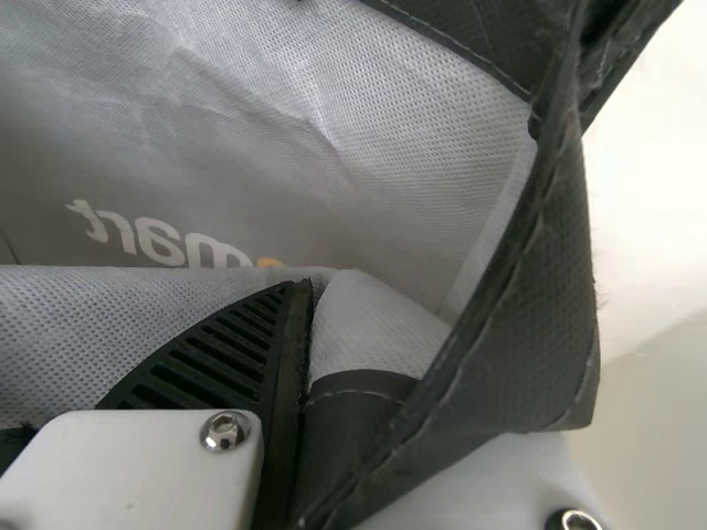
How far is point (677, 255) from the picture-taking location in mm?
346

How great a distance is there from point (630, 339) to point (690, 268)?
0.104 metres

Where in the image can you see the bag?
[365, 145]

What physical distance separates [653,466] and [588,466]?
79 millimetres

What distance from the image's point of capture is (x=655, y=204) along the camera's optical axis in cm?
32.0

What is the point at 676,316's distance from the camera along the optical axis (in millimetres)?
385

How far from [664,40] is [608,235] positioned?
14.9cm

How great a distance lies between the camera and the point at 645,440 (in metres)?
0.367

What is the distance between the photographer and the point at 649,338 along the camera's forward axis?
0.409 metres

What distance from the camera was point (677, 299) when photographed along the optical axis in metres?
0.375

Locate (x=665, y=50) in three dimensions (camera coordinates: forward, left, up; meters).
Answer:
(0.254, -0.184, 0.127)

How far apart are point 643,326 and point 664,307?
0.030 meters

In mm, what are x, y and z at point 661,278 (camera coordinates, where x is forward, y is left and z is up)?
(366, -262, -12)

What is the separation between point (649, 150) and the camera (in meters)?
0.295

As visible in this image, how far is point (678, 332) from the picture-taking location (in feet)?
1.238
